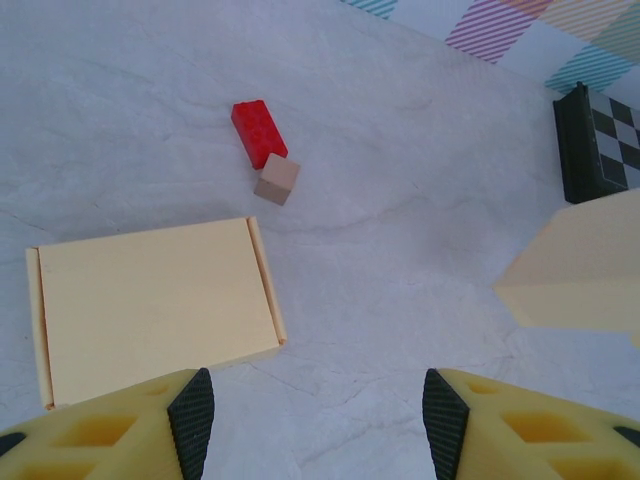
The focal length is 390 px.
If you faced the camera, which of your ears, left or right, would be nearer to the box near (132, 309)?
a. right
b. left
a
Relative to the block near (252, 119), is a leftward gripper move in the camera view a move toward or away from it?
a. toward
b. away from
a
